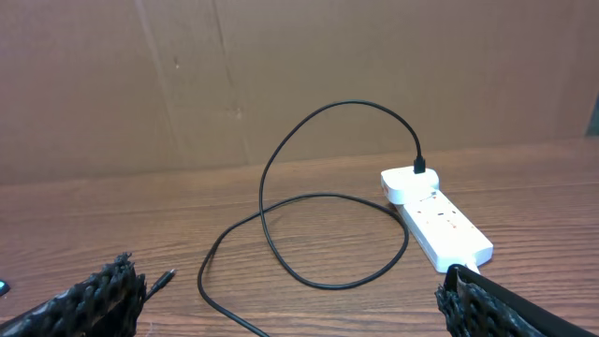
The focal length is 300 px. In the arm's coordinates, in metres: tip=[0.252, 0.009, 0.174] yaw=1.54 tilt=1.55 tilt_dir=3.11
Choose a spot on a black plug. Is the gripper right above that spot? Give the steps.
Black plug: at (420, 168)
Where the gripper would land: below the image
Offset right in the image ~ 0.152 m
Offset up in the image ~ 0.299 m
Image right, in the arm's axes = (cos(yaw), sin(yaw)) = (cos(1.54), sin(1.54)) = (0.031, 1.000)
Image up, in the arm's axes = (-sin(yaw), cos(yaw)) = (-1.000, 0.031)
Move = offset right * image right + offset up * image up = 0.152 * (0.031, 1.000) + 0.299 * (-1.000, 0.031) = (-0.294, 0.161) m
New position = tip + move = (0.252, 0.009) + (-0.294, 0.161) = (-0.042, 0.170) m
Length of the move = sqrt((-0.294)**2 + 0.161**2) = 0.335 m
Lined up (within 0.02 m)? 0.335 >= 0.02, so no
